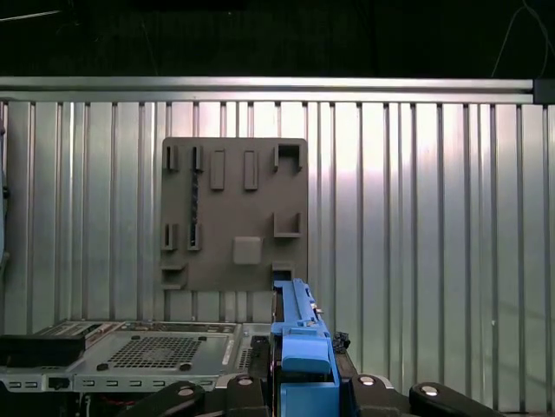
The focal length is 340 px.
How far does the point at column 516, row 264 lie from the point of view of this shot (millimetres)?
Approximately 500 millimetres
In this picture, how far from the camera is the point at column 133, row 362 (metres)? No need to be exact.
Approximately 0.34 metres
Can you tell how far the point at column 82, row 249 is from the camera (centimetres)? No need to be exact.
Approximately 49 centimetres
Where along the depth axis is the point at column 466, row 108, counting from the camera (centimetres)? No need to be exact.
Approximately 50 centimetres
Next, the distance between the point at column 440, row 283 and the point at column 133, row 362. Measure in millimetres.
Approximately 417 millimetres
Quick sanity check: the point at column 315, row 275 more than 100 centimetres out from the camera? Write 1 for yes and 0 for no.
0
